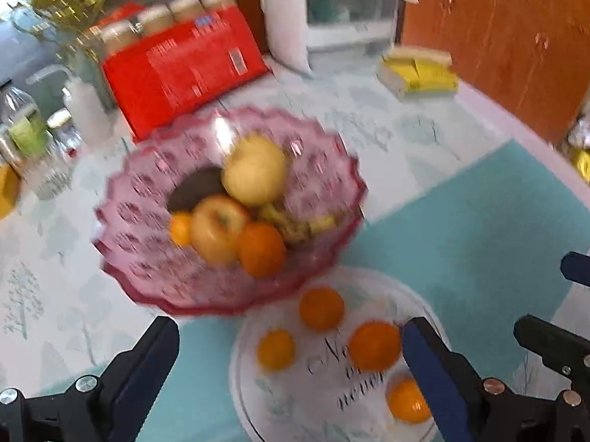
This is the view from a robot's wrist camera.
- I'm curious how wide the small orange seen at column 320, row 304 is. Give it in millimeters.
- 39 mm, roughly.
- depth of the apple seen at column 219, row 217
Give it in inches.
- About 11.1 in from the camera.
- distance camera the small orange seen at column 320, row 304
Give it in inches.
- Maybe 10.1 in.
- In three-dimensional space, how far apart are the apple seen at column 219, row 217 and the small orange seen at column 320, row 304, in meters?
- Around 0.120 m.
